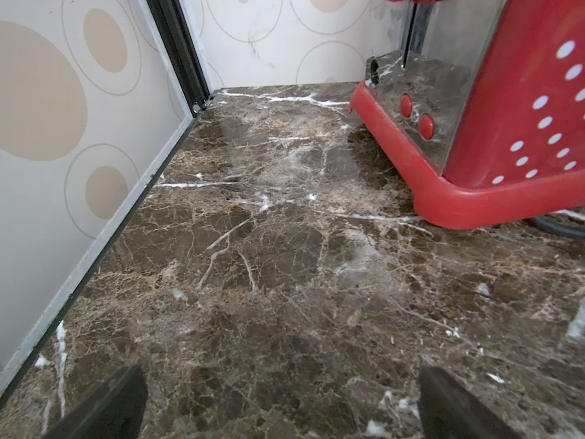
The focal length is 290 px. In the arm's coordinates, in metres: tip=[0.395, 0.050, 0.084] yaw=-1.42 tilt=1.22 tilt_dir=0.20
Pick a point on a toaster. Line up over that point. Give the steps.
Toaster: at (560, 109)
Going straight down, the gripper lands at: (301, 425)
Error right in the image ≈ 0.145 m
Error up in the image ≈ 0.106 m
Image right, in the arm's axes = (cos(yaw), sin(yaw)) = (cos(-1.42), sin(-1.42)) = (0.150, -0.989)
Image up, in the arm's axes = (-sin(yaw), cos(yaw)) = (0.989, 0.150)
Move = error right * image right + error up * image up = 0.145 * (0.150, -0.989) + 0.106 * (0.989, 0.150) = (0.127, -0.128) m
New position = tip + move = (0.395, 0.050) + (0.127, -0.128) = (0.522, -0.078) m
Length of the move = sqrt(0.127^2 + (-0.128)^2) = 0.180 m
Lined up before the move (within 0.02 m)? 0.180 >= 0.02, so no
